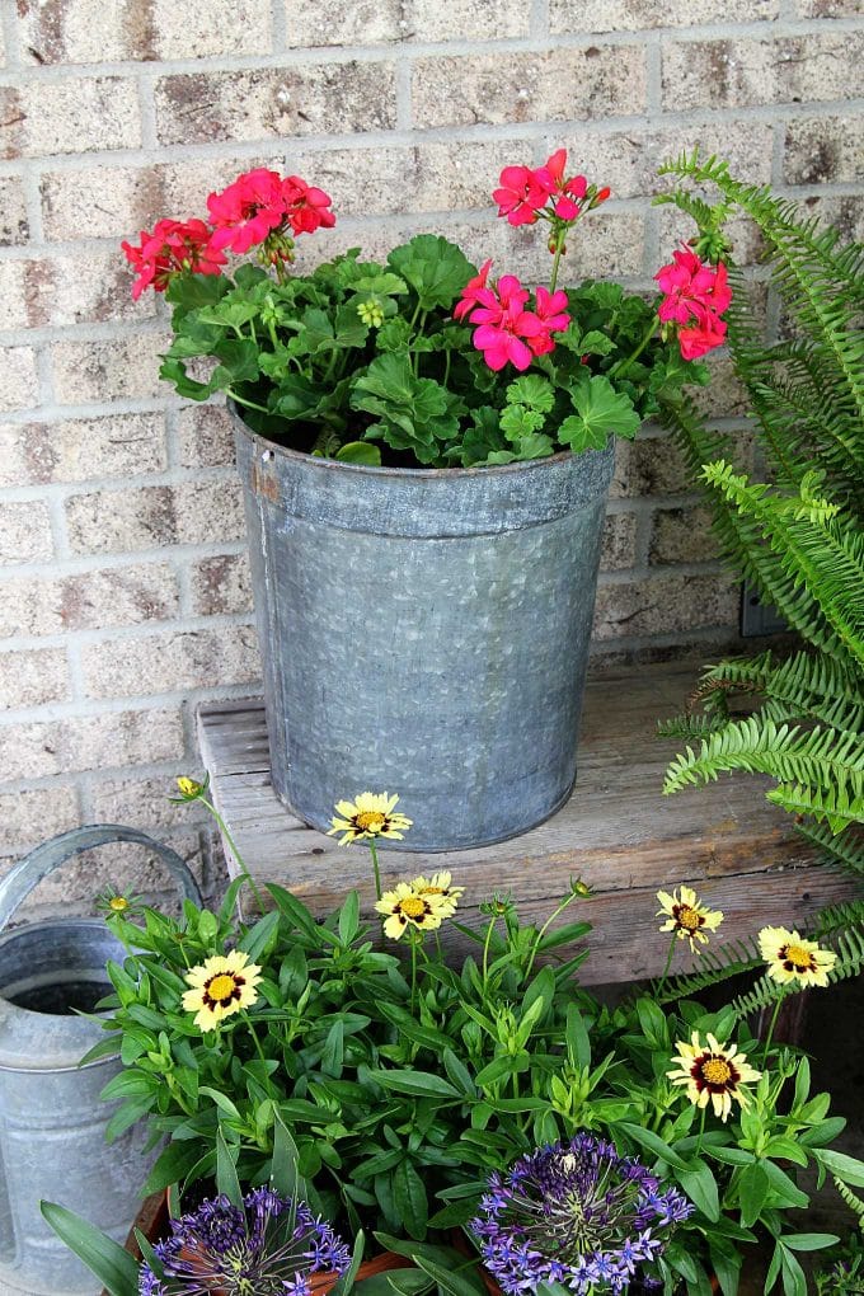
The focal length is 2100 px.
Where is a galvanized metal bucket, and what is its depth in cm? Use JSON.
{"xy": [425, 633], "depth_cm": 146.8}
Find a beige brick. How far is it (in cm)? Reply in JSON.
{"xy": [275, 102], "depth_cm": 162.0}
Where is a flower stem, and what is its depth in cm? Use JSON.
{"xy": [235, 851], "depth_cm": 153.0}
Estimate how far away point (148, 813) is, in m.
1.833
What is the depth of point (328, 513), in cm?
144.2
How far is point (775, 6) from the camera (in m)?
1.680
